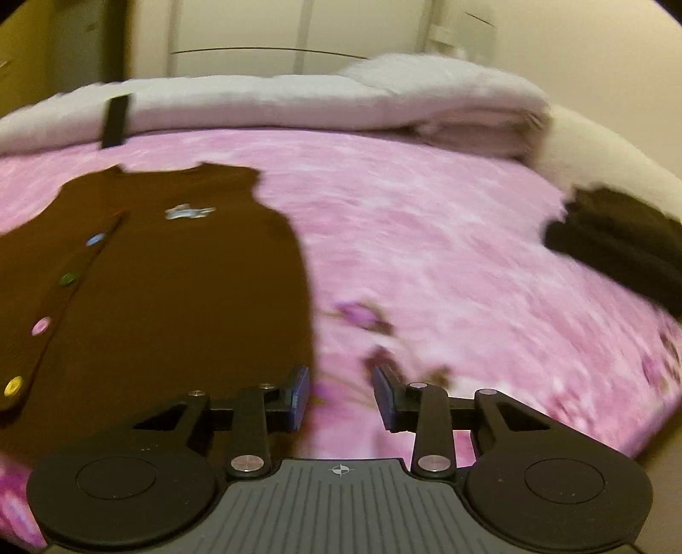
How far is the brown cardigan at [179, 290] from where the picture was taken?
Answer:
25.2 cm
What's the z-distance of the white duvet at [324, 102] from the camera?
Answer:
72.0 cm
How far does the surface at [169, 209] lie from the point of view of this shot?
Answer:
36.5 cm
The surface at [521, 237]: how much farther than the pink bedspread at [426, 239]?
Answer:
7.7 cm
Say how much deeper the surface at [237, 157] sits than the surface at [424, 221].
Answer:
12.0 cm
Find the distance between the surface at [409, 415] and the camera.
Answer:
9.0 cm
depth from camera for the surface at [359, 298]
Answer:
29.2 cm
